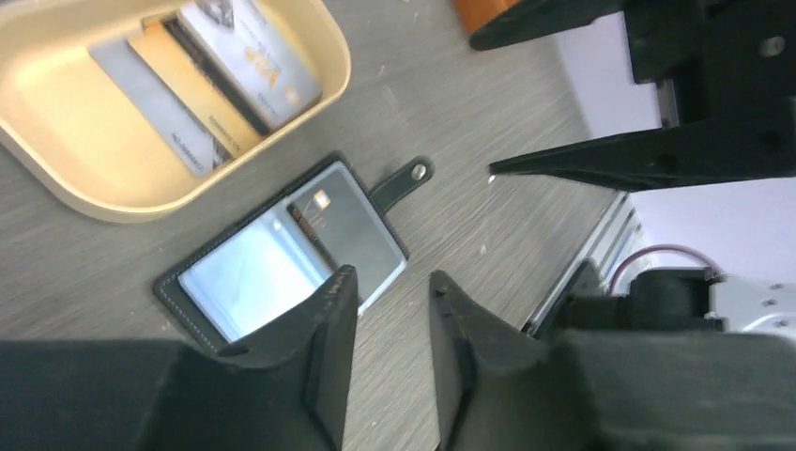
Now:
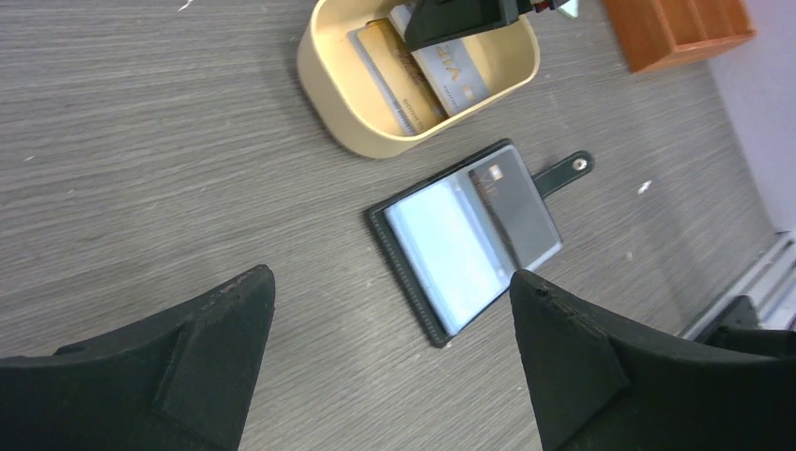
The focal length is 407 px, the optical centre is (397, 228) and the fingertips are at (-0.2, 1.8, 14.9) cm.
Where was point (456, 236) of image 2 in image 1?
[279, 285]
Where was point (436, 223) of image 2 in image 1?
[250, 275]
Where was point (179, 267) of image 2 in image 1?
out of view
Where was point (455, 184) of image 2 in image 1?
[273, 222]
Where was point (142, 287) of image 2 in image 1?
out of view
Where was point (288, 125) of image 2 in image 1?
[8, 194]
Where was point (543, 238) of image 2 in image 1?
[385, 260]
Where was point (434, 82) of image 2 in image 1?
[245, 91]
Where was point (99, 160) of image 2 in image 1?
out of view
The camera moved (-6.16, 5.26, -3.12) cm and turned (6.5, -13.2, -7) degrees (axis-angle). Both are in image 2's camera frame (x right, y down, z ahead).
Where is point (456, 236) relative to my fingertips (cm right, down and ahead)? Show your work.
In image 1: (279, 285)
Lens distortion: small
Without the rotation = (279, 285) rotated by (-6.5, 13.2, 7) degrees = (366, 321)
Parallax in x = 366 - 456 = -90 px
Pixels from centre = 366 - 397 = -31 px
Depth = (focal length * move right - pixels from centre * move ahead) / parallax = (407 * (-6.16) - (-31) * (-3.12)) / (-90) = (-2507.12 - 96.72) / (-90) = -2603.84 / (-90) = 28.9 cm
Right of the camera = (x - centre x) * depth / focal length = (456 - 397) * 28.9 / 407 = 4.2 cm
Down from the camera = (y - centre y) * depth / focal length = (236 - 228) * 28.9 / 407 = 0.6 cm
From the fingertips = (right, down, depth) - fingertips = (4.2, 0.6, 28.9) - (-0.2, 1.8, 14.9) = (4.4, -1.2, 14.0) cm
Would the fingertips close on that exact spot? no
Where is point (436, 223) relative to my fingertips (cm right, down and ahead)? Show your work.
In image 1: (250, 275)
Lens distortion: small
Without the rotation = (250, 275) rotated by (-6.5, 13.2, 7) degrees = (341, 307)
Parallax in x = 341 - 436 = -95 px
Pixels from centre = 341 - 397 = -56 px
Depth = (focal length * move right - pixels from centre * move ahead) / parallax = (407 * (-6.16) - (-56) * (-3.12)) / (-95) = (-2507.12 - 174.72) / (-95) = -2681.84 / (-95) = 28.2 cm
Right of the camera = (x - centre x) * depth / focal length = (436 - 397) * 28.2 / 407 = 2.7 cm
Down from the camera = (y - centre y) * depth / focal length = (223 - 228) * 28.2 / 407 = -0.3 cm
From the fingertips = (right, down, depth) - fingertips = (2.7, -0.3, 28.2) - (-0.2, 1.8, 14.9) = (2.9, -2.1, 13.3) cm
Would the fingertips close on that exact spot? no
